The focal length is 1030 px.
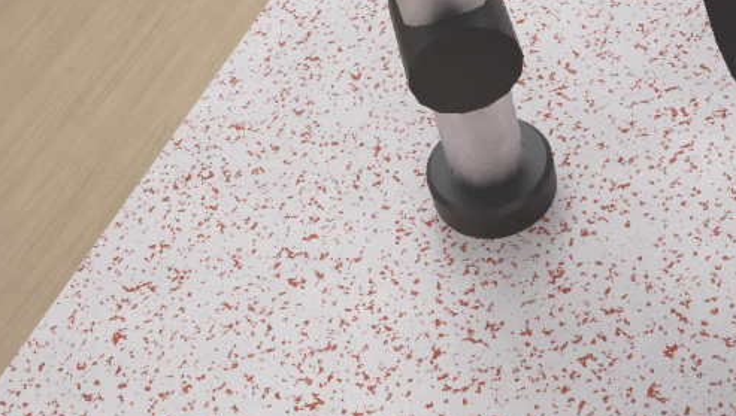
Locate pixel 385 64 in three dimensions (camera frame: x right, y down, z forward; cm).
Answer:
(1.5, -12.0, 86.0)

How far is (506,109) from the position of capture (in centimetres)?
66.2

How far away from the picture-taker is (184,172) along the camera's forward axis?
0.845m

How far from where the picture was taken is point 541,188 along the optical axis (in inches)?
27.75

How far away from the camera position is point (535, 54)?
2.702 ft

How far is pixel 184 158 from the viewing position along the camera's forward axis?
0.854 m

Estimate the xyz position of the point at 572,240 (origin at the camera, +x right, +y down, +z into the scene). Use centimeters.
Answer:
(14.2, 2.3, 71.1)

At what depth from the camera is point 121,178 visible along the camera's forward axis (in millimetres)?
2022

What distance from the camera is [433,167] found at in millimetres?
736

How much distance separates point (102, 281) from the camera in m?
0.799

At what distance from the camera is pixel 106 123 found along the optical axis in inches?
83.77

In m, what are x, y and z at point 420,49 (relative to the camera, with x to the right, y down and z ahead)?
(0.030, -0.090, 0.583)
